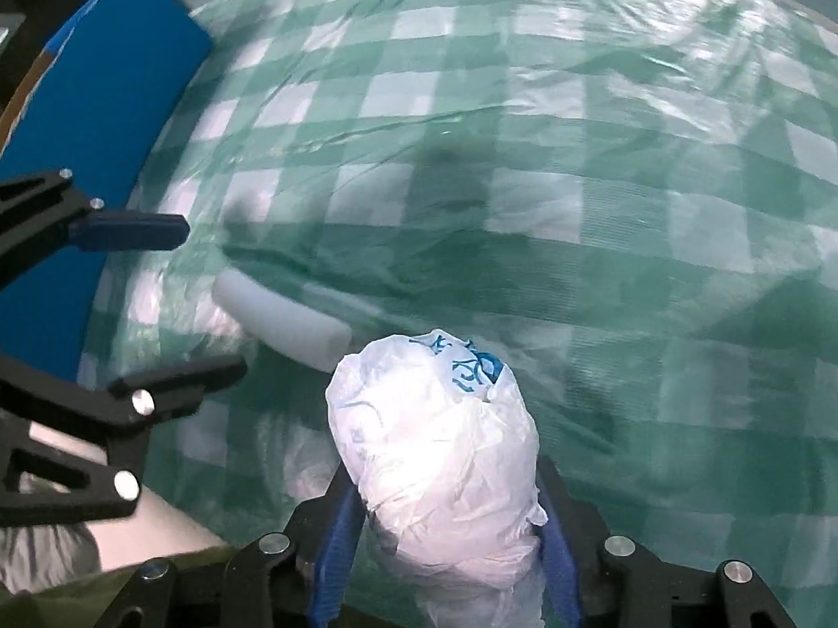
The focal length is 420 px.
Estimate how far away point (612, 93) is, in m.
0.14
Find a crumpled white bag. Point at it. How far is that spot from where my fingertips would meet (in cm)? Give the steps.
Where the fingertips would meet: at (449, 476), depth ≈ 12.9 cm
Crumpled white bag: at (443, 465), depth ≈ 8.4 cm
Ahead = object depth - fingertip depth = 8.4 - 12.9 = -4.5 cm
Right of the fingertips ≈ -0.2 cm
Down from the fingertips ≈ -1.5 cm
Straight-line distance = √(ahead² + right² + down²) = √((-4.5)² + (-0.2)² + (-1.5)²) = 4.7 cm
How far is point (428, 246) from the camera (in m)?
0.15
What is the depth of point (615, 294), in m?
0.13
